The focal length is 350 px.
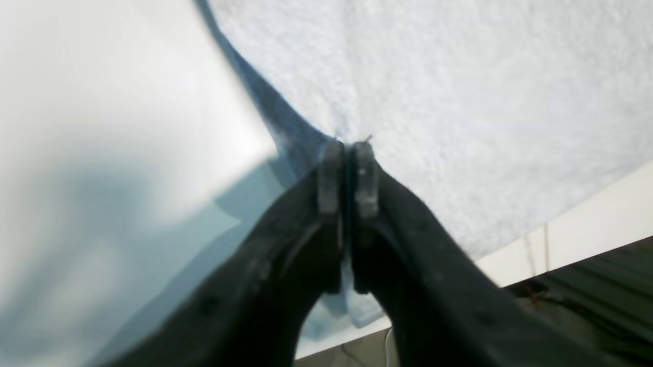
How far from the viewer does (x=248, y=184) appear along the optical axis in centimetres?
15.8

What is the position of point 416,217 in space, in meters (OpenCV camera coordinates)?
(0.022, 0.008, 0.081)

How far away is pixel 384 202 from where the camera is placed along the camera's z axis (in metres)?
0.088

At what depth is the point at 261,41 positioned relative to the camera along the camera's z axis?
13.1 cm

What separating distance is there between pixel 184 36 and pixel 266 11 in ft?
0.121

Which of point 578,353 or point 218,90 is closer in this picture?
point 578,353

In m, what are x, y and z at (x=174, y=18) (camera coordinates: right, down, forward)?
(-0.059, -0.065, 0.142)

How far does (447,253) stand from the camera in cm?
7.0

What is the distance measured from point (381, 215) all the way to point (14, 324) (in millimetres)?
163

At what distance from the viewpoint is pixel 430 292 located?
0.203 feet

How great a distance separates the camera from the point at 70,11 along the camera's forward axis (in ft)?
0.442

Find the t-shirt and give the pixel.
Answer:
[478,74]

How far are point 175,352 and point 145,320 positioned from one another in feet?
0.400

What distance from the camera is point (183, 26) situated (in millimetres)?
143

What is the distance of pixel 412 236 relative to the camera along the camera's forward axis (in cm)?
7.5

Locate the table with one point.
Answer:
[62, 88]

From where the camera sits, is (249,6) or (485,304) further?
(249,6)

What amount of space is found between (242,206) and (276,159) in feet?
0.086

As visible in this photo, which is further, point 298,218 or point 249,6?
point 249,6
